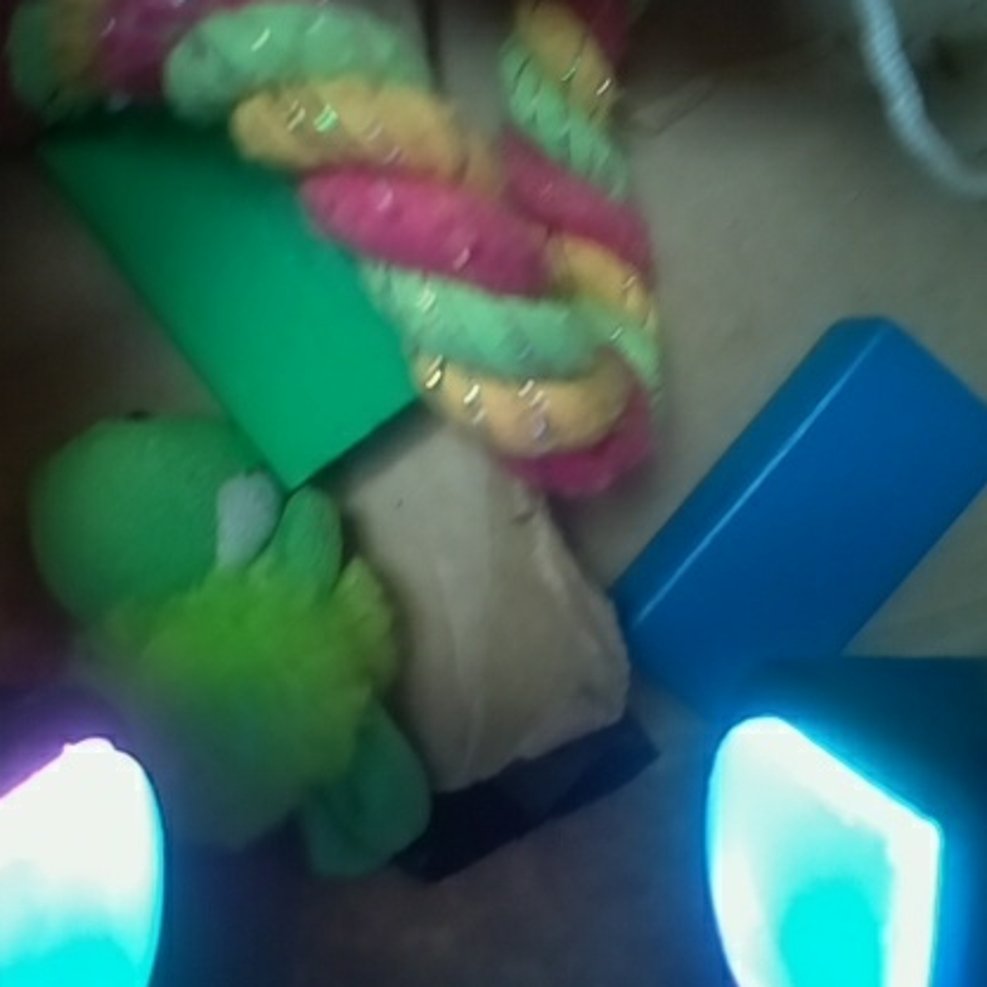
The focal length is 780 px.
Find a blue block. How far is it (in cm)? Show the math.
Location: (867, 455)
Edges: (668, 686), (941, 368)
Apparent size = √((941 − 668)² + (686 − 368)²) = 419 px
Actual size ≈ 6.2 cm
Depth = focal length × actual size ÷ apparent size = 780 × 6.2 ÷ 419 = 11.5 cm
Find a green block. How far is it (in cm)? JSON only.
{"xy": [261, 301], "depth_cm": 11.0}
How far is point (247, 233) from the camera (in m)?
0.11
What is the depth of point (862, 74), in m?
0.12
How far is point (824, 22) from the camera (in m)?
0.12
